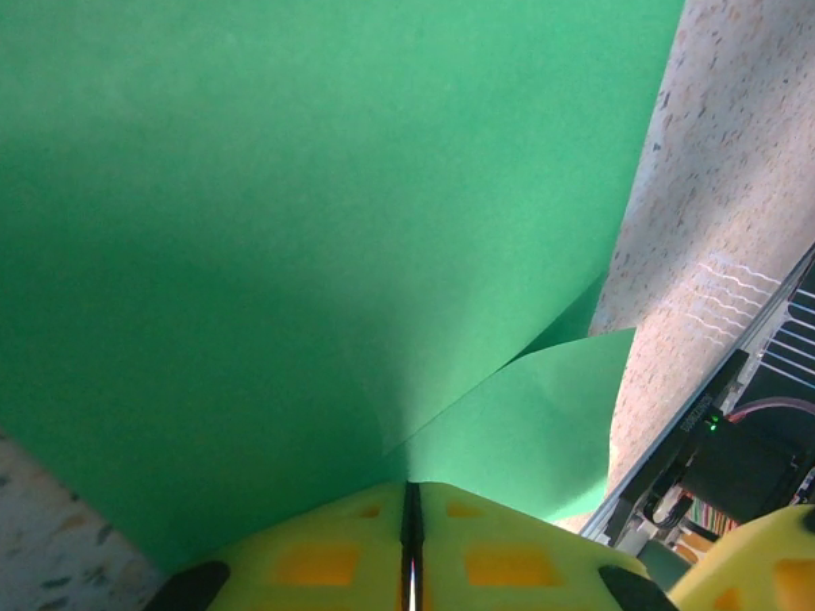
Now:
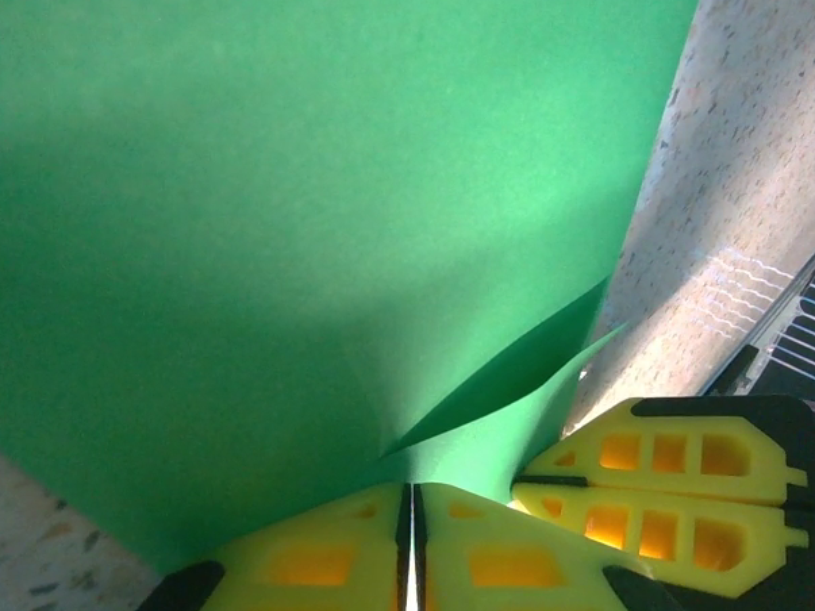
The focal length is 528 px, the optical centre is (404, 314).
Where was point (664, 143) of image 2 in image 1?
[657, 146]
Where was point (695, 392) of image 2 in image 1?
[688, 396]
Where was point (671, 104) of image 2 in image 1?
[662, 107]
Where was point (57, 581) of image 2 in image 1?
[70, 575]
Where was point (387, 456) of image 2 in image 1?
[390, 454]
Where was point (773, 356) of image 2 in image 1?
[763, 361]
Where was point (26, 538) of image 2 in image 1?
[41, 530]
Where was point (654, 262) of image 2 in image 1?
[648, 264]
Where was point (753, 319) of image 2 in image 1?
[742, 325]
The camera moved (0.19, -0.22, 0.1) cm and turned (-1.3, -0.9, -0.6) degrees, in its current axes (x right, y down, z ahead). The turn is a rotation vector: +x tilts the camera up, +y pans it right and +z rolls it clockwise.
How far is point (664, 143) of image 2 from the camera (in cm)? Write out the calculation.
In image 1: (657, 146)
Lens distortion: small
With the camera's turn undone = (657, 146) rotated by (1.3, 0.9, 0.6) degrees = (671, 134)
Shift in y = 134 - 143 = -9 px, too small to triangulate
Depth by eye: about 10.7 cm
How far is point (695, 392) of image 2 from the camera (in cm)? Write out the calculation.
In image 1: (688, 396)
Lens distortion: small
With the camera's turn undone = (688, 396) rotated by (1.3, 0.9, 0.6) degrees = (697, 387)
Shift in y = 387 - 392 = -5 px, too small to triangulate
Depth by eye: about 34.9 cm
